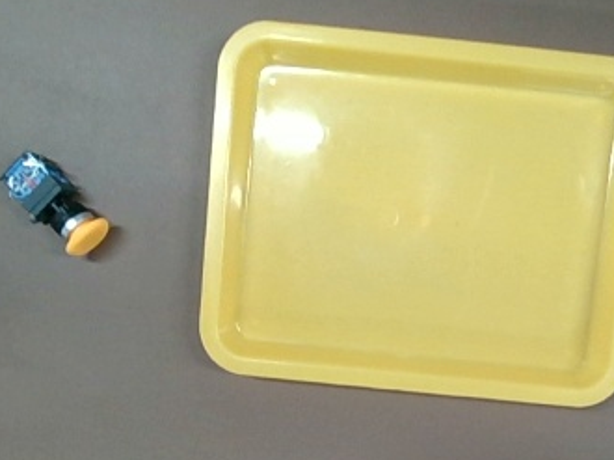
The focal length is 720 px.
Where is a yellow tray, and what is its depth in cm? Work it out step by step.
Pixel: (427, 226)
Endpoints: (411, 389), (444, 40)
Apparent size = √((444 - 411)² + (389 - 40)²) = 351 px
True size ≈ 26.6 cm
Depth = focal length × true size / apparent size = 720 × 26.6 / 351 = 54.6 cm
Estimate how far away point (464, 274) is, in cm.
57.7
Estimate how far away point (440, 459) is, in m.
0.595
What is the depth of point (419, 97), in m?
0.560
